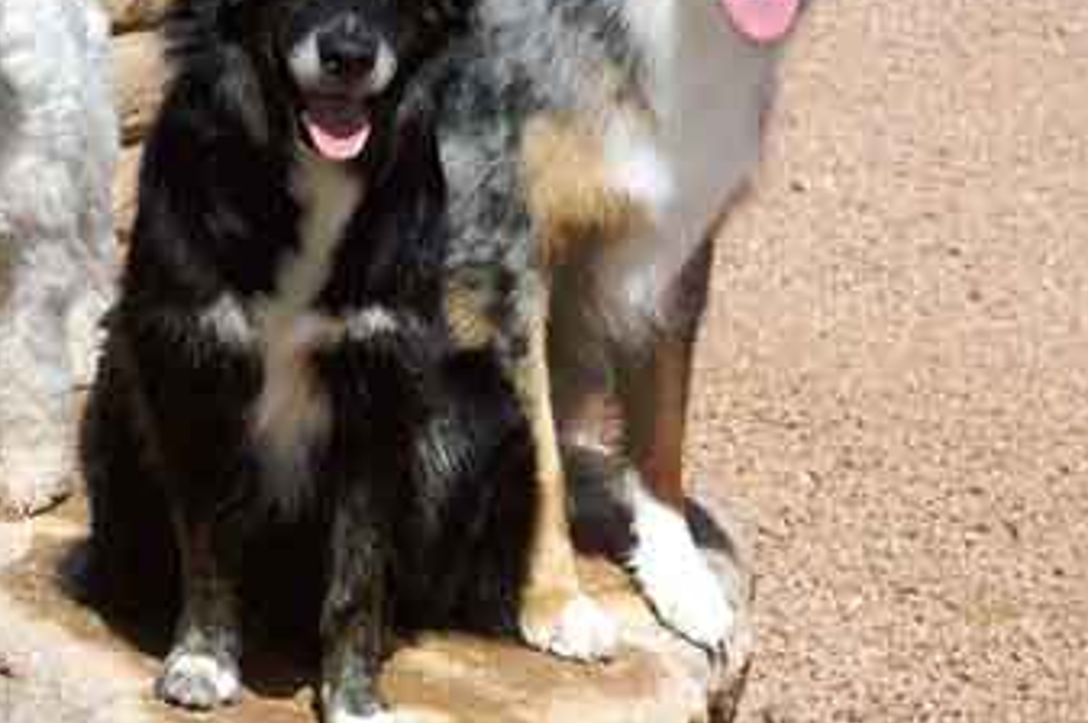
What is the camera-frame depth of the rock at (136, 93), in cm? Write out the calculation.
Opposite edges: (126, 33), (138, 139)
Actual size across the line of sight: about 23.2 cm
Size in pixels = sqrt((138 - 126)^2 + (139 - 33)^2) = 107 px
Focal length: about 2630 px
Distance = focal length * actual size / size in pixels = 2630 * 23.2 / 107 = 570.2 cm
